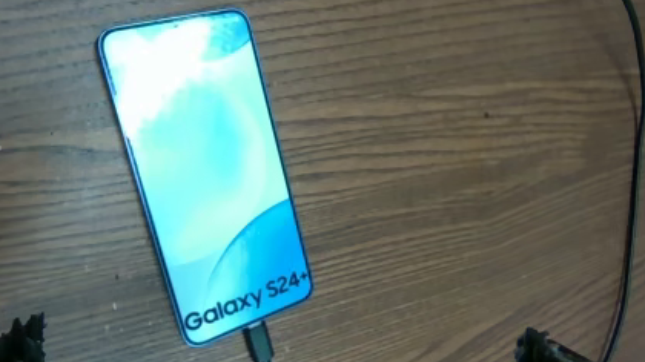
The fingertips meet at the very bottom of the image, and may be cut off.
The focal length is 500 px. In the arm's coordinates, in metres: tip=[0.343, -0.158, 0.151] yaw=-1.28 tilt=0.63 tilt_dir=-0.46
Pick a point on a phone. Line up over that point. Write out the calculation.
Phone: at (180, 60)
Going straight down, the gripper lands at: (131, 247)
Offset right in the picture ~ 0.021 m
Offset up in the picture ~ 0.091 m
Picture right, in the arm's axes = (cos(yaw), sin(yaw)) = (cos(-1.28), sin(-1.28)) = (0.287, -0.958)
Picture up, in the arm's axes = (-sin(yaw), cos(yaw)) = (0.958, 0.287)
Move = offset right * picture right + offset up * picture up = 0.021 * (0.287, -0.958) + 0.091 * (0.958, 0.287) = (0.093, 0.006) m
Target = tip + move = (0.343, -0.158) + (0.093, 0.006) = (0.436, -0.152) m
Length of the move = sqrt(0.093**2 + 0.006**2) = 0.093 m
Lined up before moving (within 0.02 m)? 0.093 >= 0.02, so no
